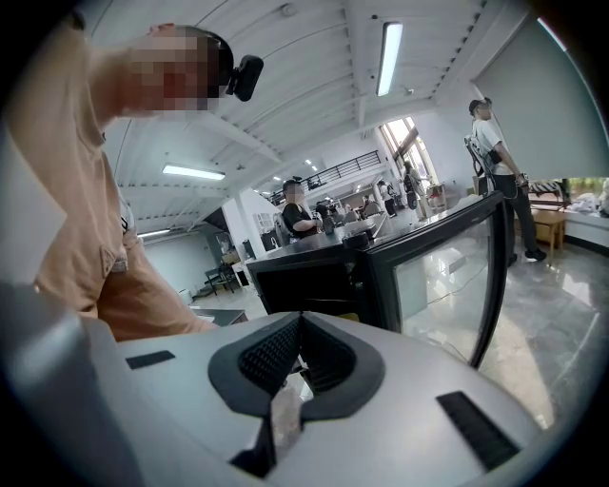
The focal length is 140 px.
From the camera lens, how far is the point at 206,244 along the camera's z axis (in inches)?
181.66

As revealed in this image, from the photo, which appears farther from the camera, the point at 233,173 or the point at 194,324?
the point at 233,173

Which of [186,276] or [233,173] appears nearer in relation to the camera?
[233,173]

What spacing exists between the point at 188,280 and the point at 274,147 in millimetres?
4856

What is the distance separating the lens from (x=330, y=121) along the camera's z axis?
7.665 feet

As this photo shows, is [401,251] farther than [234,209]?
No

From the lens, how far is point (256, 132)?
6.767 feet

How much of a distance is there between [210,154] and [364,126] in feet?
9.972

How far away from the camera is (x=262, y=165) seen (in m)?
3.220

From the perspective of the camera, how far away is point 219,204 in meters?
3.746

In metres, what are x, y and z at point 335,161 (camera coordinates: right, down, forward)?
(1.218, -2.995, 4.888)

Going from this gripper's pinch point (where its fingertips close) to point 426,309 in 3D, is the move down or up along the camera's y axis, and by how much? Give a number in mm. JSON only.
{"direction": "down", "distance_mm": 72}

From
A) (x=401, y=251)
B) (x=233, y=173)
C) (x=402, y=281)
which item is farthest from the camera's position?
(x=233, y=173)

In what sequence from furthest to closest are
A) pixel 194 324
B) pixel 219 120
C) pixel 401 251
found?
1. pixel 219 120
2. pixel 194 324
3. pixel 401 251

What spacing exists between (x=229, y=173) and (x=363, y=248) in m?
3.731

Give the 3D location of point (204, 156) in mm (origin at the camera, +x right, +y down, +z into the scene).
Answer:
(-1748, -1520, 2054)

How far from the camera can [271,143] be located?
2.523m

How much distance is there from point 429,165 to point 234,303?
6465 mm

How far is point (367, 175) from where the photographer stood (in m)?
4.685

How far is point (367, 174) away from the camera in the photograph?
465.3cm

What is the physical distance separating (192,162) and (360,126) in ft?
10.818

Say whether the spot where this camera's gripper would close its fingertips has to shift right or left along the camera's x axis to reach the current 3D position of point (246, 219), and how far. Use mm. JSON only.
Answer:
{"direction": "left", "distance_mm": 1456}

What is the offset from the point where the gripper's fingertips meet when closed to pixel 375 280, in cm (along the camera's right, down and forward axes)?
(9.5, -0.7, 5.4)

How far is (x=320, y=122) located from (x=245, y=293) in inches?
168.58

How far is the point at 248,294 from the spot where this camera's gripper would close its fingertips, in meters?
3.845

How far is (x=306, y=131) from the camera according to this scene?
2513 mm

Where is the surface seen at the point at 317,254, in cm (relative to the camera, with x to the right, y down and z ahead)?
(2.7, 2.3, 26.4)
